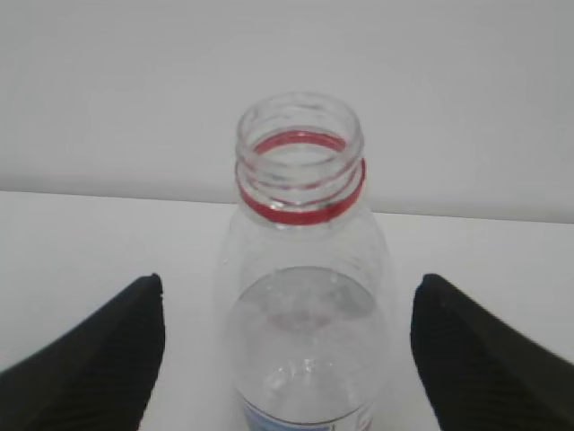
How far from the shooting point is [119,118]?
36.2 centimetres

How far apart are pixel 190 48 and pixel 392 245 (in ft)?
0.69

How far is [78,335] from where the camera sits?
84 mm

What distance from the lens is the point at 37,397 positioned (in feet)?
0.22

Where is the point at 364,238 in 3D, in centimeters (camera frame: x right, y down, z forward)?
(6.2, 3.2, 35.8)

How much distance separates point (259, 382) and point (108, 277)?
0.766 feet

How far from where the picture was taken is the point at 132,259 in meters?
0.35

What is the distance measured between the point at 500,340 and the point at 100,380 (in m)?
0.07

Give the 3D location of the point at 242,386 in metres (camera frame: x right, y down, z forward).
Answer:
(-0.016, 0.064, 0.151)

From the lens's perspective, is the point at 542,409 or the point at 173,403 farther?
the point at 173,403

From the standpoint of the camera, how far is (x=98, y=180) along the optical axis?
0.42 metres

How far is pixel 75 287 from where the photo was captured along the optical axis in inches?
13.12

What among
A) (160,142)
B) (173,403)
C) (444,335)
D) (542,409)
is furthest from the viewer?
(160,142)

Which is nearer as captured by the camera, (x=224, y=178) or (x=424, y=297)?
(x=424, y=297)

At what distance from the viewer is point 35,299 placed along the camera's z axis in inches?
12.89

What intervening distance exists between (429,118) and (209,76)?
0.16m

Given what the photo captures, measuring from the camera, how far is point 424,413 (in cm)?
26.4

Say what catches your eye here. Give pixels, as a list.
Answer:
- bottle (300, 270)
